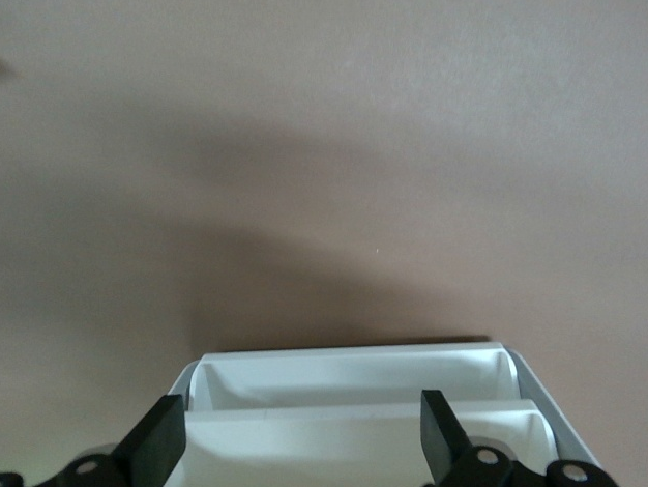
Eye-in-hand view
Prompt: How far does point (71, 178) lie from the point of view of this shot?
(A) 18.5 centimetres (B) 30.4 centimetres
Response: B

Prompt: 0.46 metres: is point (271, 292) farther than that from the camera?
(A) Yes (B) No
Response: B

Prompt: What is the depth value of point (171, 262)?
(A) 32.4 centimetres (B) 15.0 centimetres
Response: A

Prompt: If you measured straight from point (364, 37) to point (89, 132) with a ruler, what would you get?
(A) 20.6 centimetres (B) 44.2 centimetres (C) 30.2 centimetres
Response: A

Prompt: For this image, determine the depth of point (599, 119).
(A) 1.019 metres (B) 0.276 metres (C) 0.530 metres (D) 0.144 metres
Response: B

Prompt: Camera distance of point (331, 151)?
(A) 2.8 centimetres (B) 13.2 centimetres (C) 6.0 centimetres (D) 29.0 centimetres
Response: D

